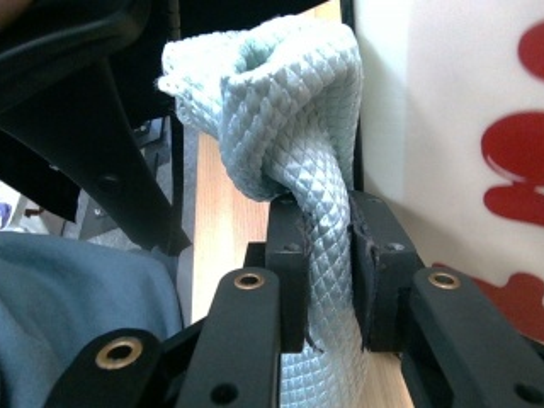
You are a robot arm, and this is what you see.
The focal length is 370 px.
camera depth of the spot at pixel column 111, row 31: 23.2 cm
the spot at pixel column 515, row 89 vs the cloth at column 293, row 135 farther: the cloth at column 293, row 135
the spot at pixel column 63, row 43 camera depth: 23.0 cm
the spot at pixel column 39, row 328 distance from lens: 20.5 cm
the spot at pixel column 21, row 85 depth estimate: 25.0 cm
